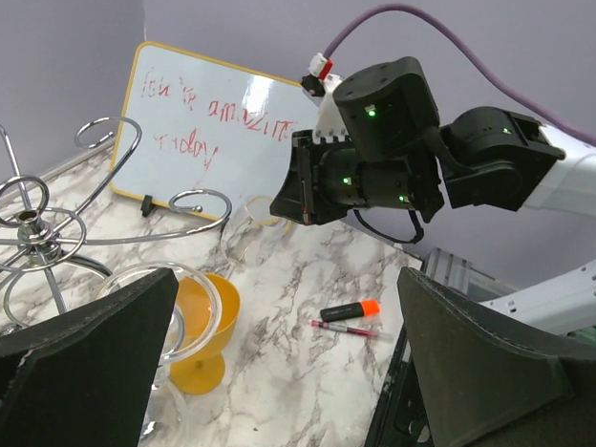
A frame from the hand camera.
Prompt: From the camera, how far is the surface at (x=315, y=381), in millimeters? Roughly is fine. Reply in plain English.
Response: Looks like 546 mm.

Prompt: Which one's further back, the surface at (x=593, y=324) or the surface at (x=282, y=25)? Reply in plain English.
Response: It would be the surface at (x=282, y=25).

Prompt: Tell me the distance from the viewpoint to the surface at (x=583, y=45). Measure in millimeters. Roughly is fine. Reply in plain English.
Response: About 522 mm.

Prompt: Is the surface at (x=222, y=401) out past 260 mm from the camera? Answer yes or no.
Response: Yes.

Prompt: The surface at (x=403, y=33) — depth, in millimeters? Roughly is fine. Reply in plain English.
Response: The depth is 606 mm.

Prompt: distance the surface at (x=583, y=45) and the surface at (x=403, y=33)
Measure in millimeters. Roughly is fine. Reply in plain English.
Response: ~253 mm

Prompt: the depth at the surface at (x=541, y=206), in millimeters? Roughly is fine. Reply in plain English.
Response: 312 mm from the camera.

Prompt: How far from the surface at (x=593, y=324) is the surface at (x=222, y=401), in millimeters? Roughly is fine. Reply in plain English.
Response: My estimate is 457 mm.

